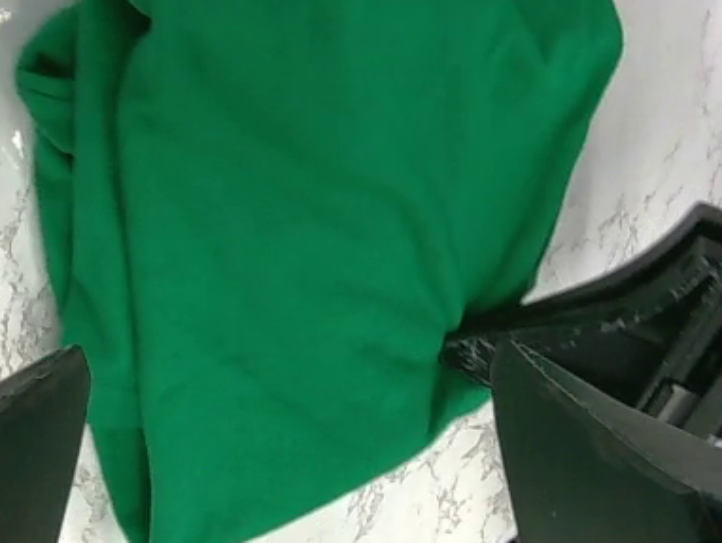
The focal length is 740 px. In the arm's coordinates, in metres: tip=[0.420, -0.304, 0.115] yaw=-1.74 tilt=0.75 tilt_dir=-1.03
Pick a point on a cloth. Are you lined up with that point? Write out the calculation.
Cloth: at (310, 131)
Where the gripper would land if lowered vertically: (136, 250)
Gap right in the image ≈ 0.055 m
Gap up in the image ≈ 0.026 m
Image right, in the arm's axes = (cos(yaw), sin(yaw)) = (cos(-1.74), sin(-1.74)) = (-0.168, -0.986)
Image up, in the arm's axes = (-sin(yaw), cos(yaw)) = (0.986, -0.168)
Move = gap right × image right + gap up × image up = 0.055 × (-0.168, -0.986) + 0.026 × (0.986, -0.168) = (0.016, -0.059) m
Target = tip + move = (0.420, -0.304) + (0.016, -0.059) = (0.436, -0.363) m
Distance to move = √(0.016² + (-0.059)²) = 0.061 m
Lined up (within 0.02 m)? 0.061 ≥ 0.02, so no
